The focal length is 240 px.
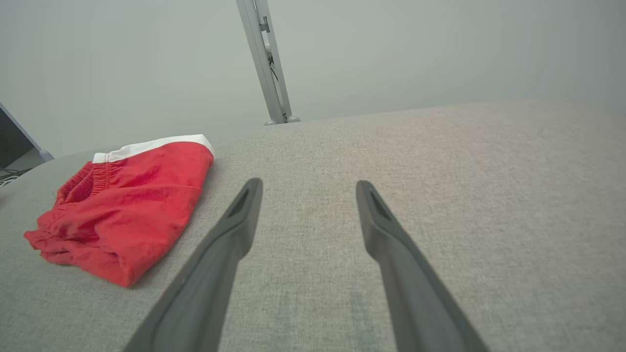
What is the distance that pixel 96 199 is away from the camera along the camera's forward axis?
0.206 m

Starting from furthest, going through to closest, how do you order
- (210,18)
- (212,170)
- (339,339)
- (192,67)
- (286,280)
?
(192,67) > (210,18) > (212,170) > (286,280) > (339,339)

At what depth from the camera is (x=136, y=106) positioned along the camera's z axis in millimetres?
729

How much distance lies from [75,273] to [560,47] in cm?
91.2

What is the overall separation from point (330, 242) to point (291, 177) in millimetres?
96

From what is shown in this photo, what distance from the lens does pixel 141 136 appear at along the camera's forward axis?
2.608 feet

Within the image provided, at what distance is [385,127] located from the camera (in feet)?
1.088

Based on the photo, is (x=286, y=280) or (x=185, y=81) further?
(x=185, y=81)

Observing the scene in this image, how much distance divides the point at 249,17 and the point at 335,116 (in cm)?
32.7

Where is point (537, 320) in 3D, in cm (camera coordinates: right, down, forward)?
(12.9, 8.5, 12.8)

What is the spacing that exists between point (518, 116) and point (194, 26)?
68.4 cm

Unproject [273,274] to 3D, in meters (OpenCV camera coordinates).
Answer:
(-0.028, 0.074, 0.176)

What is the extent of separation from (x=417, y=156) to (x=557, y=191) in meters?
0.119

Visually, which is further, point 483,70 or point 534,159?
point 483,70

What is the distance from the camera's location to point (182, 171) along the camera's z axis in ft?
0.817

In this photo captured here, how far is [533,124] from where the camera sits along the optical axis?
0.281m

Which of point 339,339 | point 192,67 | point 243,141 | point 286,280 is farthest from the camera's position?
point 192,67

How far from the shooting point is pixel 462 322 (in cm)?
5.4

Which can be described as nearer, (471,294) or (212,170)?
(471,294)

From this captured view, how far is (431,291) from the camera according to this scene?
6.1 centimetres

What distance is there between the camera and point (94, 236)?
198 millimetres

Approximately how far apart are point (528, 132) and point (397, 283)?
12.31 inches

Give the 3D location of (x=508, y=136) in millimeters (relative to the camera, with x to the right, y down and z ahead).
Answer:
(224, -42, 265)
